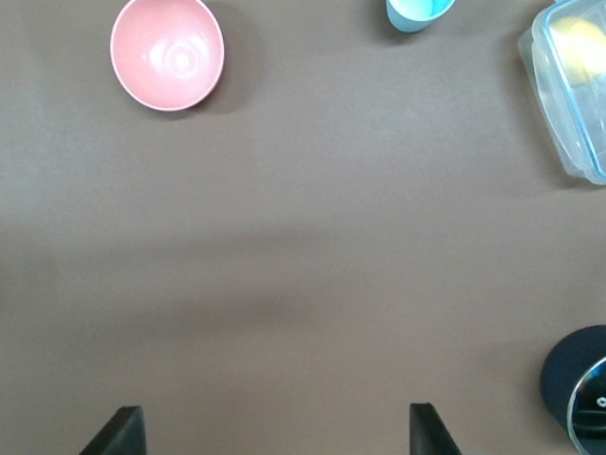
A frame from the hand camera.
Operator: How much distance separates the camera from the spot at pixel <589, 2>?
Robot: Approximately 20.3in.
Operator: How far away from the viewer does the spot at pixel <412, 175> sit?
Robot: Approximately 22.8in.
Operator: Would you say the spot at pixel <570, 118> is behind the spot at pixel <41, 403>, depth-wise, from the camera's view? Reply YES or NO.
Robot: NO.
